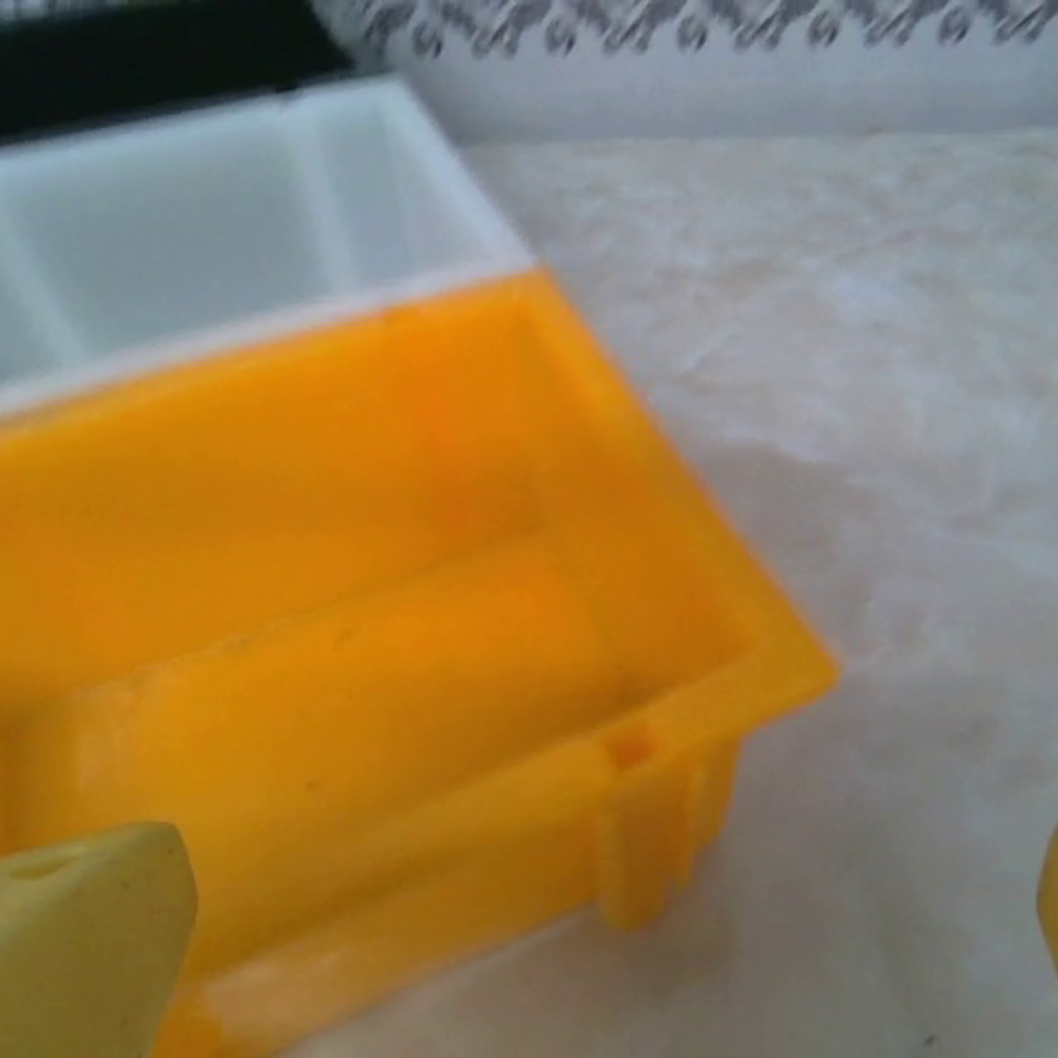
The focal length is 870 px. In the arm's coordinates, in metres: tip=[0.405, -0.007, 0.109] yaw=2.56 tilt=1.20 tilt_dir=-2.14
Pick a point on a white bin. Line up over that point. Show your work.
White bin: pixel (195, 221)
Spot straight below the gripper: below the image
Gap right in the image ≈ -0.129 m
Gap up in the image ≈ 0.216 m
Image right, in the arm's axes = (cos(yaw), sin(yaw)) = (cos(2.56), sin(2.56)) = (-0.836, 0.549)
Image up, in the arm's axes = (-sin(yaw), cos(yaw)) = (-0.549, -0.836)
Move = gap right × image right + gap up × image up = -0.129 × (-0.836, 0.549) + 0.216 × (-0.549, -0.836) = (-0.011, -0.251) m
Goal = tip + move = (0.405, -0.007) + (-0.011, -0.251) = (0.394, -0.258) m
Length of the move = √((-0.011)² + (-0.251)²) = 0.251 m
Already lined up (within 0.02 m)? 0.251 ≥ 0.02, so no
